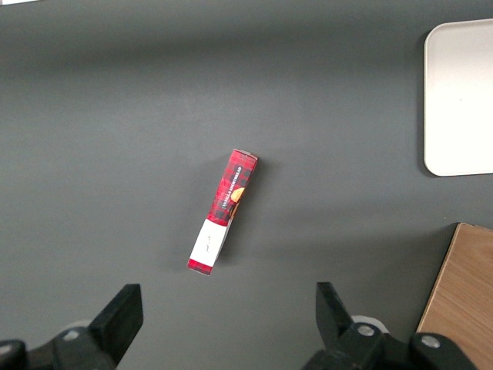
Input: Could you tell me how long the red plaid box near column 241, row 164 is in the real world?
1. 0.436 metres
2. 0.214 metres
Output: 2
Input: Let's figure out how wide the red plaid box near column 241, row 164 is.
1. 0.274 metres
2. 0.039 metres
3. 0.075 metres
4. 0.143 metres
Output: 2
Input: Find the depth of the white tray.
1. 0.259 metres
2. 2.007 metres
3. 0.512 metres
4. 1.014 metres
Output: 3
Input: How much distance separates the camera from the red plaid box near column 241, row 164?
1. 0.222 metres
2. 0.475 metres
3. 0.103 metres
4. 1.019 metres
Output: 2
